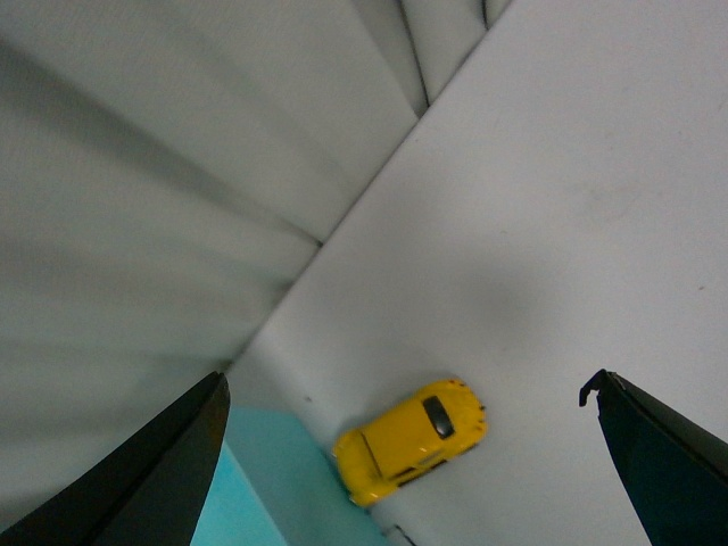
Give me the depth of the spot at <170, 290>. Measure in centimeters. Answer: The camera is 29.0 centimeters from the spot at <170, 290>.
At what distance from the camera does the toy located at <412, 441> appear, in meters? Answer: Looks like 0.268 meters.
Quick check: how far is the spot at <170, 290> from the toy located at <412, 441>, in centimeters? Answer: Around 17.8 centimeters, point to point.
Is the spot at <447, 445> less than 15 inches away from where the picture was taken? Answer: Yes
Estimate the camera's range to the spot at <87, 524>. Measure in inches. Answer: I'd say 2.4 inches.
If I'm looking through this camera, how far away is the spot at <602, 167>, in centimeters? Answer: 30.2 centimeters or so.
